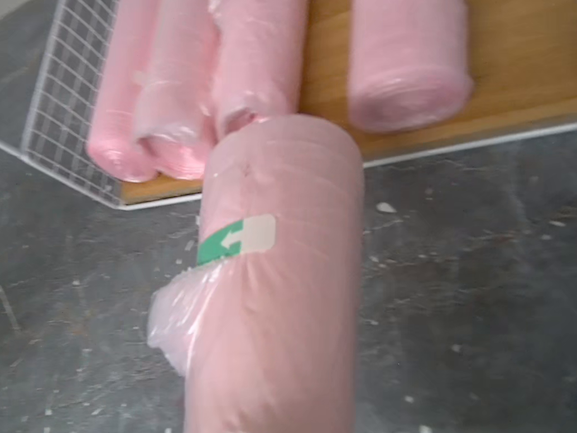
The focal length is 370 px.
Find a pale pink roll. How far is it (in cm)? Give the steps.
Location: (410, 82)
Endpoints: (351, 27), (467, 27)
Apparent size = 467 - 351 = 116 px
Actual size ~ 5.2 cm
Distance = focal length * actual size / apparent size = 370 * 5.2 / 116 = 16.6 cm
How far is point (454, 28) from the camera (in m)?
0.160
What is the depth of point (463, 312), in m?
0.171
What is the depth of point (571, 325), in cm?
15.2
